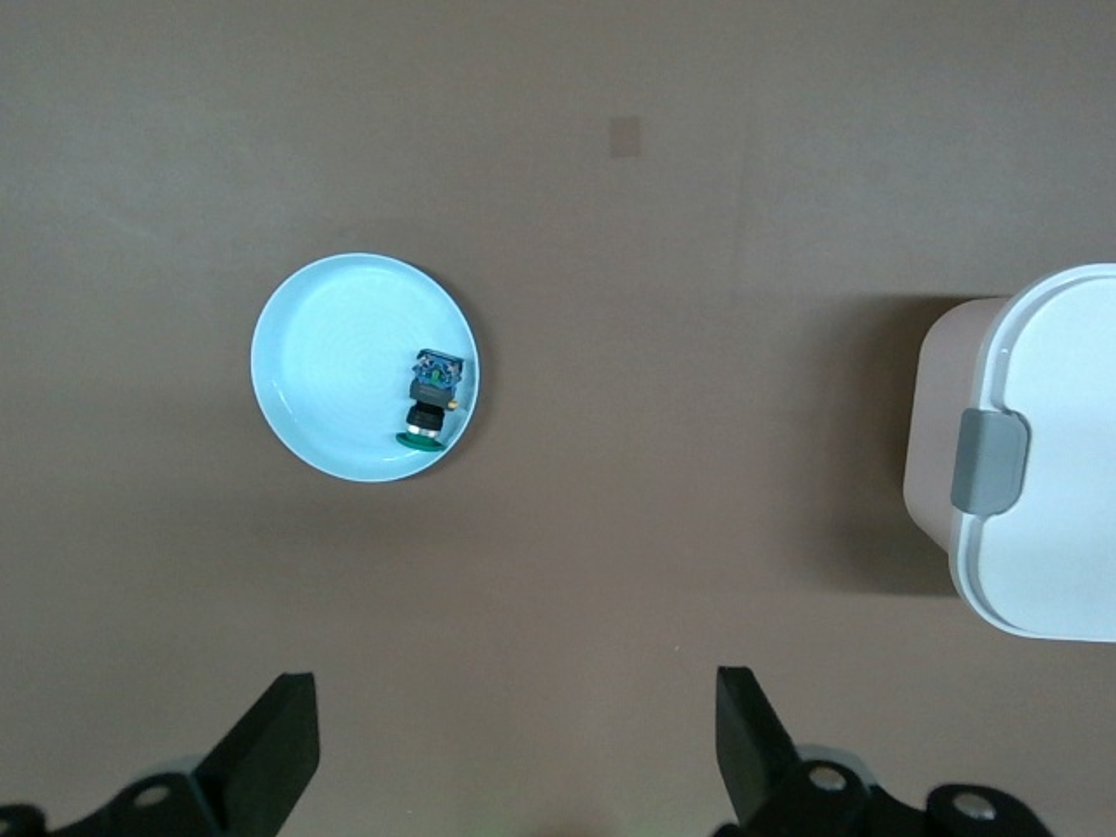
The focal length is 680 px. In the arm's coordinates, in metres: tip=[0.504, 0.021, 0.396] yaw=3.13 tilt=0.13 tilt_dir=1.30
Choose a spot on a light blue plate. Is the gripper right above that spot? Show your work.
Light blue plate: pixel (333, 351)
Spot straight below the gripper: (567, 397)
Offset right in the picture ≈ -0.190 m
Offset up in the picture ≈ 0.042 m
Picture right, in the arm's axes = (cos(yaw), sin(yaw)) = (cos(3.13), sin(3.13)) = (-1.000, 0.012)
Picture up, in the arm's axes = (-sin(yaw), cos(yaw)) = (-0.012, -1.000)
Move = offset right × picture right + offset up × picture up = -0.190 × (-1.000, 0.012) + 0.042 × (-0.012, -1.000) = (0.189, -0.044) m
Target = tip + move = (0.504, 0.021) + (0.189, -0.044) = (0.693, -0.023) m
Length of the move = √(0.189² + (-0.044)²) = 0.194 m
Lined up (within 0.02 m)? 0.194 ≥ 0.02, so no
